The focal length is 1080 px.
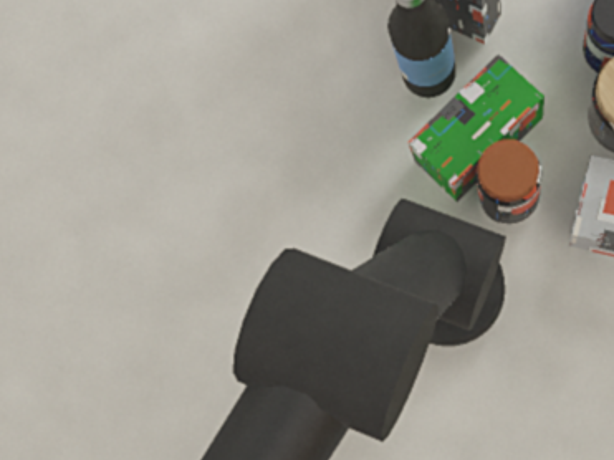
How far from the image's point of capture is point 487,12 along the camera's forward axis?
3.680ft

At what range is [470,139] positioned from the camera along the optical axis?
3.575 feet

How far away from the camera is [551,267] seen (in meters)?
1.126

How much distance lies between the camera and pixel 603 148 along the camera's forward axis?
44.89 inches

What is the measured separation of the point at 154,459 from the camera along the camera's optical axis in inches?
45.91

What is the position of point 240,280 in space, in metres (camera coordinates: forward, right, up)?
(1.188, -0.072, -0.055)

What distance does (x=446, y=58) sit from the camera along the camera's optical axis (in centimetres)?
110.2

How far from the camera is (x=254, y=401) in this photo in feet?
2.193

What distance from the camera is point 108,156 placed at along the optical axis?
4.089ft

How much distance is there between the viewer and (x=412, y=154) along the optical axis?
114.5 centimetres
